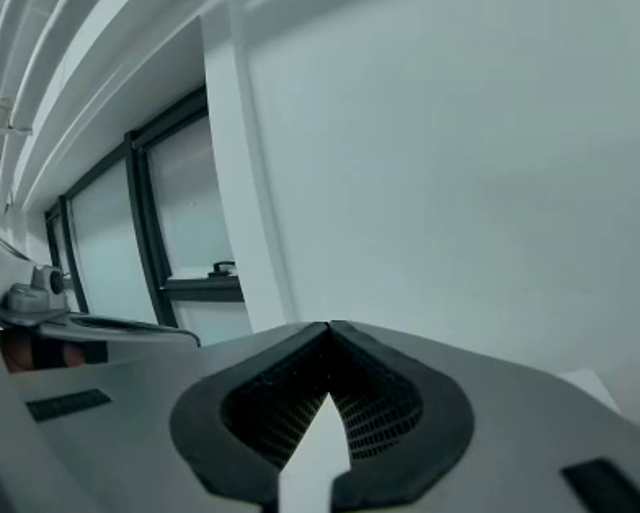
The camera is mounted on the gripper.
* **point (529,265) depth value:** 37 cm
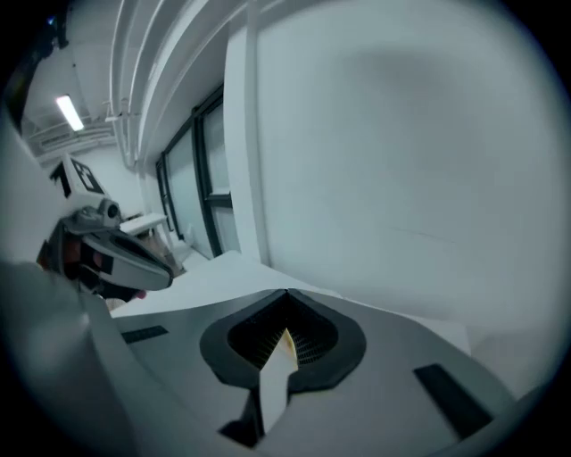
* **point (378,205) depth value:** 25 cm
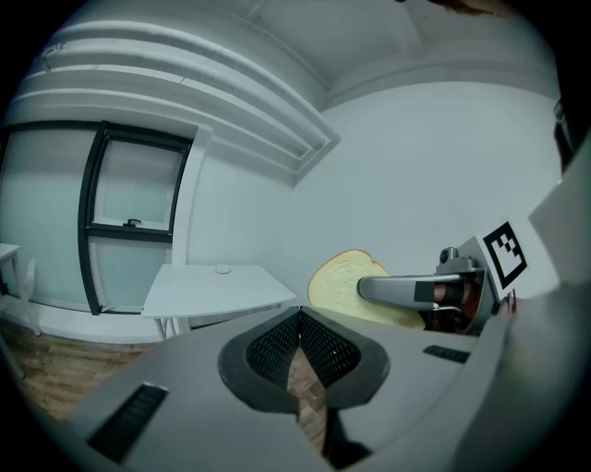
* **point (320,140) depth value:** 112 cm
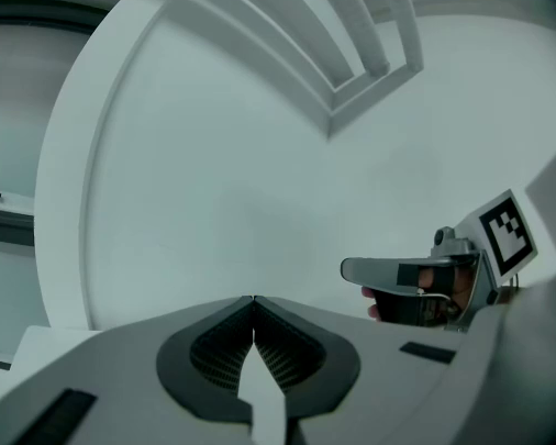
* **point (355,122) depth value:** 74 cm
